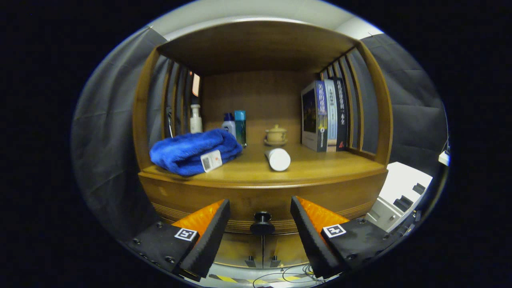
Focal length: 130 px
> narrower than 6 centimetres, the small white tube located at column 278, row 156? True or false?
True.
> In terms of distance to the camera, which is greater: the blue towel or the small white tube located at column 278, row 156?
small white tube
